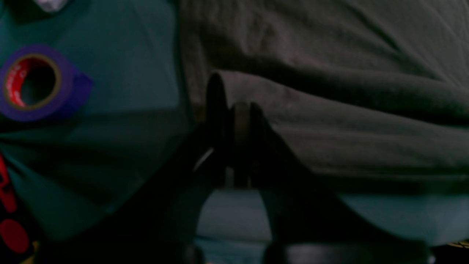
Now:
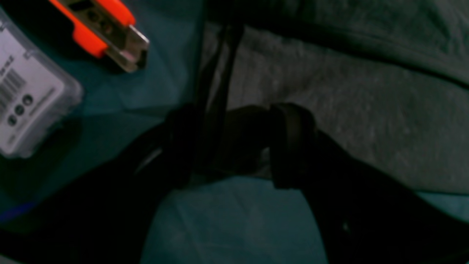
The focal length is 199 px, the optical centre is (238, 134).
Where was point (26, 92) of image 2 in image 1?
out of view
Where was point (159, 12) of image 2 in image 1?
out of view
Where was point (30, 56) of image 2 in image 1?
out of view
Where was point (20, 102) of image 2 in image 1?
out of view
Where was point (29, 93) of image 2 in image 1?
out of view
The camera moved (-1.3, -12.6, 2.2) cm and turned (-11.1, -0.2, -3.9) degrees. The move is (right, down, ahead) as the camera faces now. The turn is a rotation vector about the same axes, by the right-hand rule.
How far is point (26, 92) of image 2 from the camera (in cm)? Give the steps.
In image 1: out of view, so can't triangulate
Depth: about 8.2 cm
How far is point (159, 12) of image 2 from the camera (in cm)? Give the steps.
In image 1: out of view, so can't triangulate
Depth: about 10.0 cm
